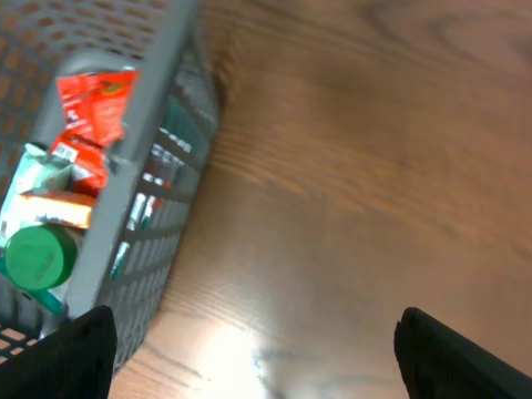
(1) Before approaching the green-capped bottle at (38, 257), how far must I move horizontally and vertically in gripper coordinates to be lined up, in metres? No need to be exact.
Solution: 0.21 metres left and 0.13 metres down
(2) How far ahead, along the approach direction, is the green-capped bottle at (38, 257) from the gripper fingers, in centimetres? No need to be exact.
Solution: 22 centimetres
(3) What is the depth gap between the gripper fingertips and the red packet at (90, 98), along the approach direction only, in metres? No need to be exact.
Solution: 0.37 metres
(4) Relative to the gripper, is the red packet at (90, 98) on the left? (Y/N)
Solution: Y
